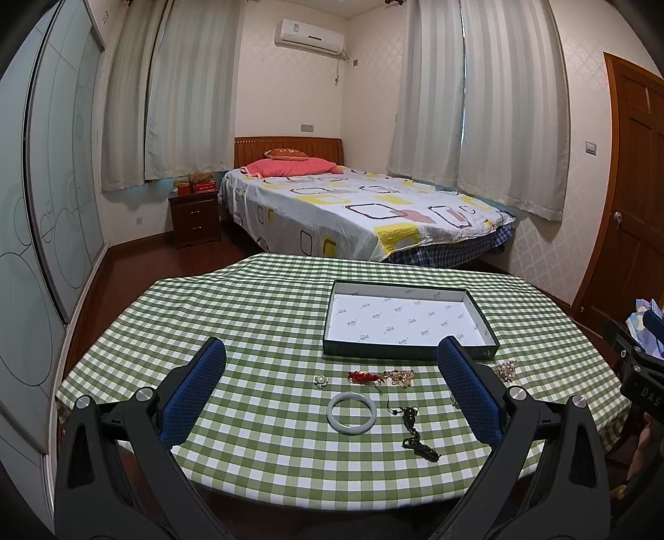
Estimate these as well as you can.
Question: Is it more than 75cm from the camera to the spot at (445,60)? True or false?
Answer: True

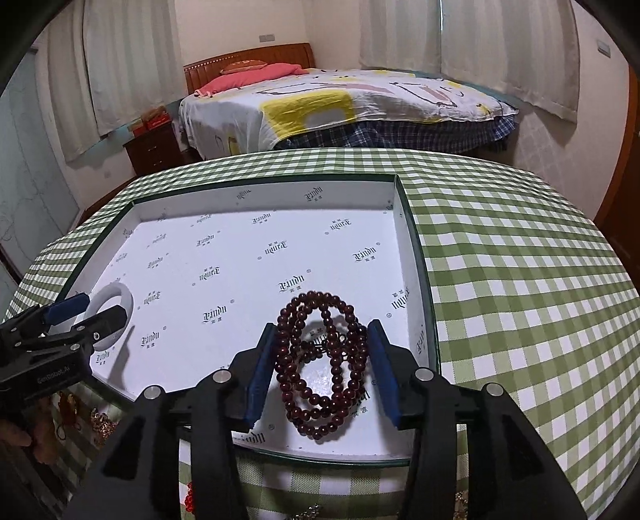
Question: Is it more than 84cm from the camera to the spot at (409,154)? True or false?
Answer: False

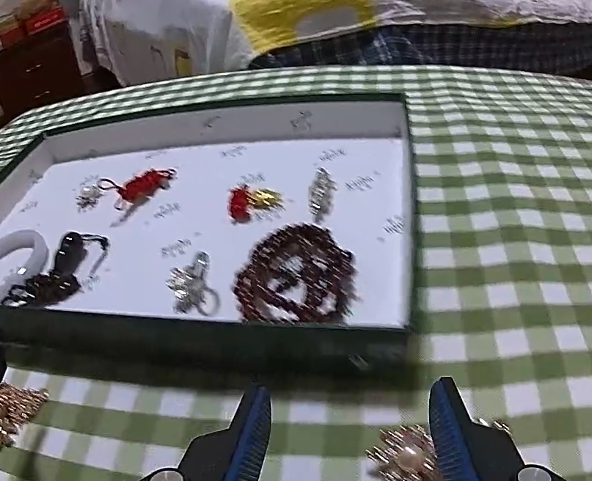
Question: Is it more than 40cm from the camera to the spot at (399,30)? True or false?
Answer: True

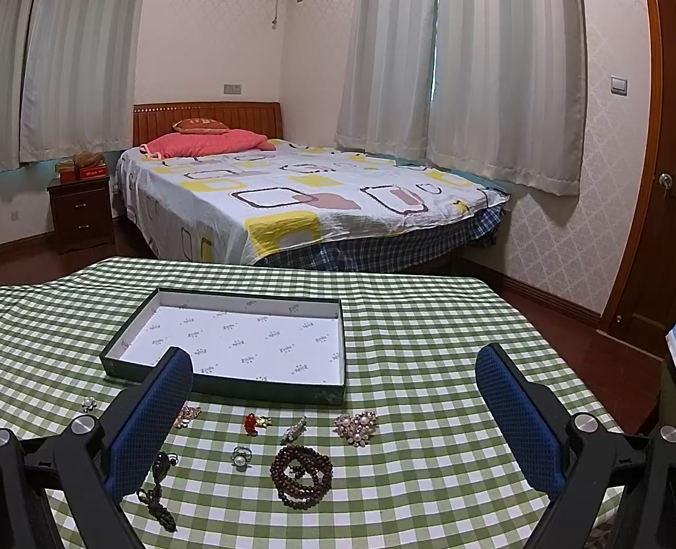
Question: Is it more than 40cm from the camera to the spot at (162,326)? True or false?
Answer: True

